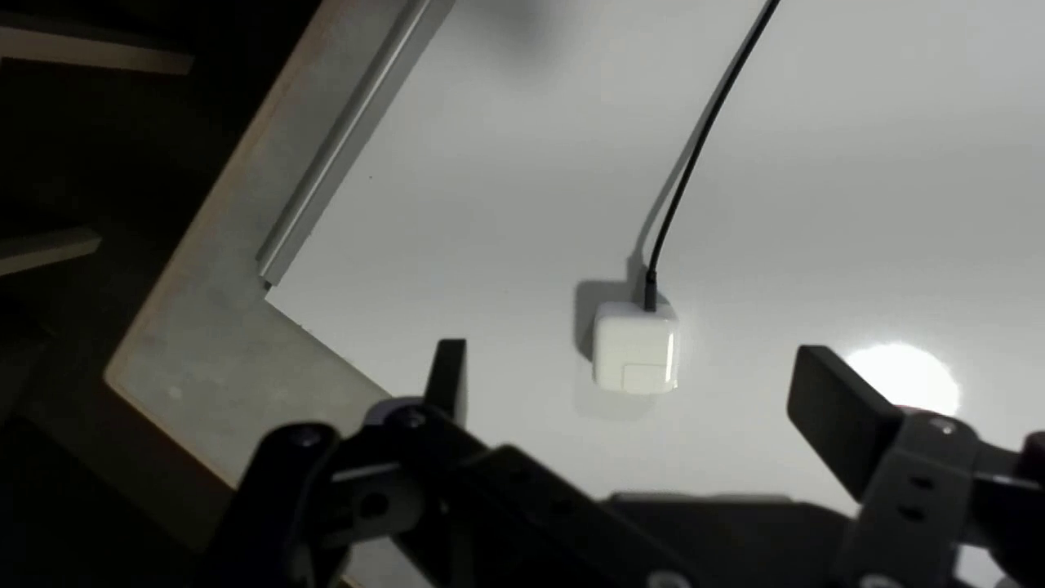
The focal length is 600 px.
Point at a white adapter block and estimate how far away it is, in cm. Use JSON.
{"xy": [633, 333], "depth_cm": 32.1}
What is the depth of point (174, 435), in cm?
43.9
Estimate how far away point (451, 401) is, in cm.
12.5
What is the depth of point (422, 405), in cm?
12.0
